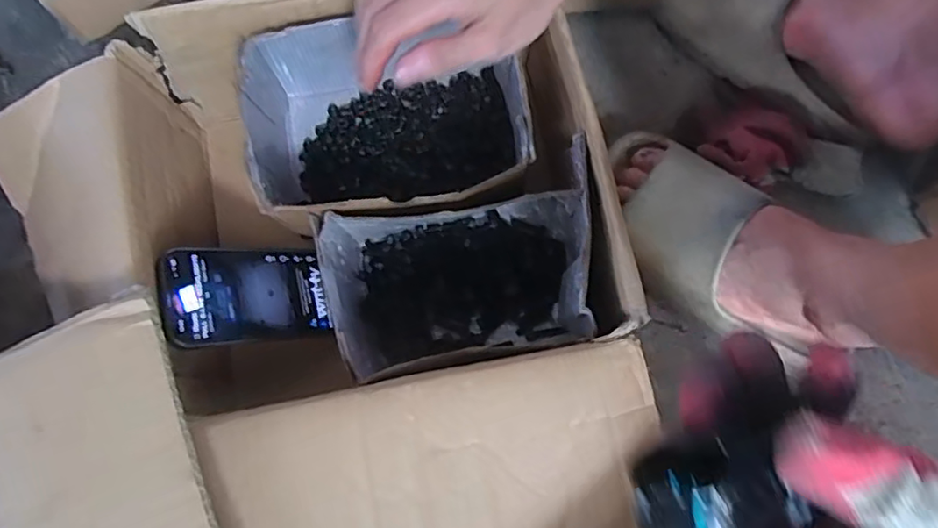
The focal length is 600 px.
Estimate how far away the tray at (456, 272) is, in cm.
46.0
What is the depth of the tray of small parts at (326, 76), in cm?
48.4
